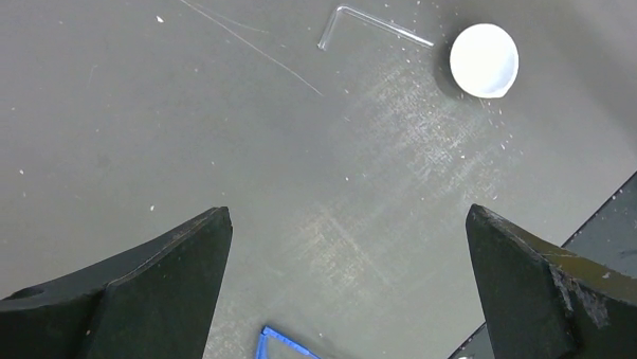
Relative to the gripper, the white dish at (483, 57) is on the right.
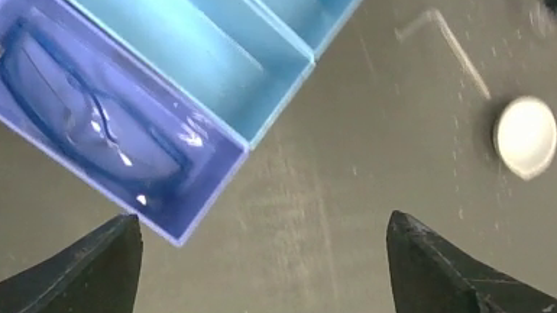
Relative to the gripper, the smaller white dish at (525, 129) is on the right.
